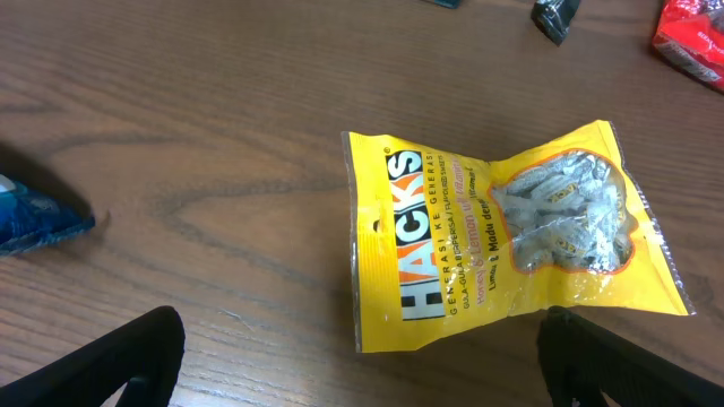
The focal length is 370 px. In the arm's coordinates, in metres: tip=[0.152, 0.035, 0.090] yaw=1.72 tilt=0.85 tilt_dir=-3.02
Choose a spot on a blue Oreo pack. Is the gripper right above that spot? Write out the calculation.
Blue Oreo pack: at (39, 222)
Where the gripper would land: (352, 350)
Error right in the picture ≈ -0.158 m
Error up in the picture ≈ 0.057 m
Picture right, in the arm's axes = (cos(yaw), sin(yaw)) = (cos(1.72), sin(1.72)) = (-0.149, 0.989)
Picture up, in the arm's axes = (-sin(yaw), cos(yaw)) = (-0.989, -0.149)
Move = error right × picture right + error up × picture up = -0.158 × (-0.149, 0.989) + 0.057 × (-0.989, -0.149) = (-0.033, -0.165) m
Target = tip + move = (0.152, 0.035) + (-0.033, -0.165) = (0.119, -0.130) m
Length of the move = √((-0.033)² + (-0.165)²) = 0.168 m
Lined up (within 0.02 m)? 0.168 ≥ 0.02, so no
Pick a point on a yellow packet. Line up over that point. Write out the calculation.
Yellow packet: at (491, 241)
Where the gripper would land: (352, 350)
Error right in the picture ≈ 0.065 m
Error up in the picture ≈ 0.048 m
Picture right, in the arm's axes = (cos(yaw), sin(yaw)) = (cos(1.72), sin(1.72)) = (-0.149, 0.989)
Picture up, in the arm's axes = (-sin(yaw), cos(yaw)) = (-0.989, -0.149)
Move = error right × picture right + error up × picture up = 0.065 × (-0.149, 0.989) + 0.048 × (-0.989, -0.149) = (-0.057, 0.057) m
Target = tip + move = (0.152, 0.035) + (-0.057, 0.057) = (0.095, 0.092) m
Length of the move = √((-0.057)² + 0.057²) = 0.081 m
Already lined up (within 0.02 m)? 0.081 ≥ 0.02, so no
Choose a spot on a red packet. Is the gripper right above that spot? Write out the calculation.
Red packet: at (690, 32)
Where the gripper would land: (352, 350)
Error right in the picture ≈ 0.224 m
Error up in the picture ≈ 0.200 m
Picture right, in the arm's axes = (cos(yaw), sin(yaw)) = (cos(1.72), sin(1.72)) = (-0.149, 0.989)
Picture up, in the arm's axes = (-sin(yaw), cos(yaw)) = (-0.989, -0.149)
Move = error right × picture right + error up × picture up = 0.224 × (-0.149, 0.989) + 0.200 × (-0.989, -0.149) = (-0.231, 0.192) m
Target = tip + move = (0.152, 0.035) + (-0.231, 0.192) = (-0.079, 0.227) m
Length of the move = √((-0.231)² + 0.192²) = 0.300 m
Lined up (within 0.02 m)? 0.300 ≥ 0.02, so no
